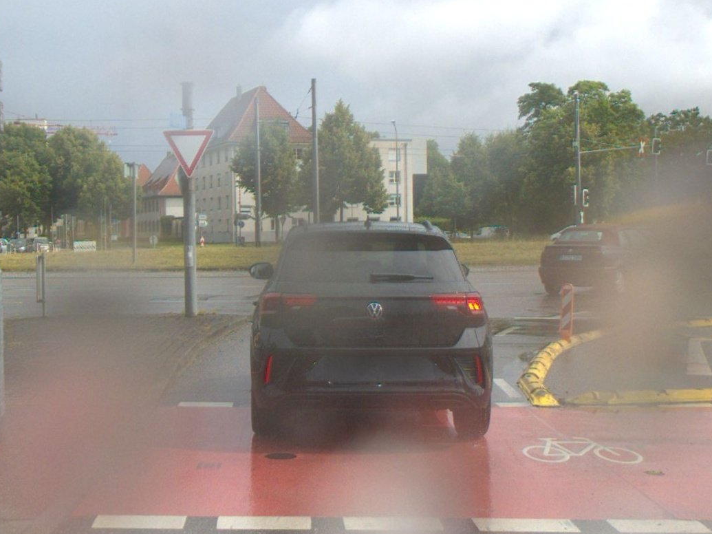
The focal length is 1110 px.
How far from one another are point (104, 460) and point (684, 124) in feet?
34.8

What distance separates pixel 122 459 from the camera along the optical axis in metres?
7.30

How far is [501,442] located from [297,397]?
145cm

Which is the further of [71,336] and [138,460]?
[71,336]

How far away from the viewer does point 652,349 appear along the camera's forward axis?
14110 millimetres

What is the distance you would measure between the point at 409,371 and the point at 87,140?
37.2 ft

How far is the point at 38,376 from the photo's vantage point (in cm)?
1100

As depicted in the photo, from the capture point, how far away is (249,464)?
7416 millimetres

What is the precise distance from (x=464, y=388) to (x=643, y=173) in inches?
350

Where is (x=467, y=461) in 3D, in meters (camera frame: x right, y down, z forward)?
(0.74, 1.24, 7.54)

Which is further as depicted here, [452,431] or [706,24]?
[706,24]

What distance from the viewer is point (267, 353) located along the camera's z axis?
25.0ft

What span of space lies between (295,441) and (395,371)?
86 cm

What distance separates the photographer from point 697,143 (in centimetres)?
1525

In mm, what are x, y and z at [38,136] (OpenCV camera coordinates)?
(-2252, -884, 7772)

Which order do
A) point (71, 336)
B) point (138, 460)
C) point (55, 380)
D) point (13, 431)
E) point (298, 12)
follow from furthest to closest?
point (298, 12), point (71, 336), point (55, 380), point (13, 431), point (138, 460)

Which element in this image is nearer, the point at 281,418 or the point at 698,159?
the point at 281,418

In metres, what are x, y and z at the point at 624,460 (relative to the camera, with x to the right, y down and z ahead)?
(1.76, 1.21, 7.44)

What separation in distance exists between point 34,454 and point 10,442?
0.20 m

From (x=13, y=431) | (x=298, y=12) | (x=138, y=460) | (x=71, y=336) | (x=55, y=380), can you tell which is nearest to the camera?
(x=138, y=460)

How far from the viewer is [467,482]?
7548mm

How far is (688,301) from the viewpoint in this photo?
16.8 m

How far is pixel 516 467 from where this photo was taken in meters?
7.51
